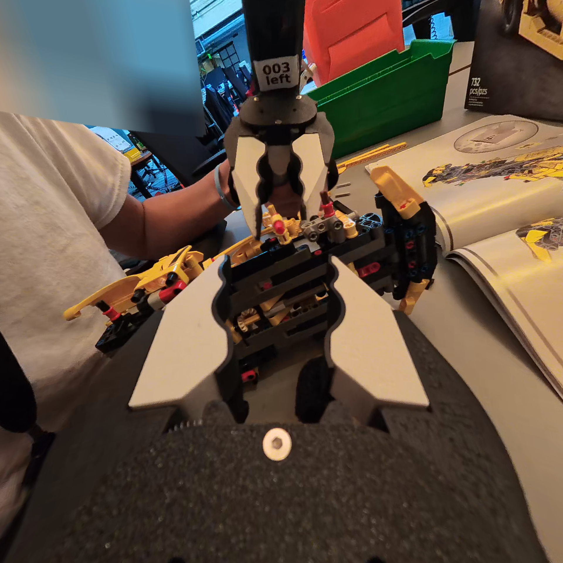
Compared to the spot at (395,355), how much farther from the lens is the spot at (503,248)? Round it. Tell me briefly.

Looks like 4 inches.

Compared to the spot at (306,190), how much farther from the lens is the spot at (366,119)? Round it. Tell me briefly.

Looks like 10 inches.

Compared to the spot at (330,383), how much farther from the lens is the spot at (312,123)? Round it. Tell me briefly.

Looks like 6 inches.

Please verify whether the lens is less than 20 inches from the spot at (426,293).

Yes.

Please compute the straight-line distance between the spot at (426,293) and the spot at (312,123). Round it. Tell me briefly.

About 7 inches apart.

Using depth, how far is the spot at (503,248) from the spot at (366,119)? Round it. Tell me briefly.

About 15 inches apart.

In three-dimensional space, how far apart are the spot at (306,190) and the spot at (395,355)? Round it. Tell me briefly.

Just about 6 inches.

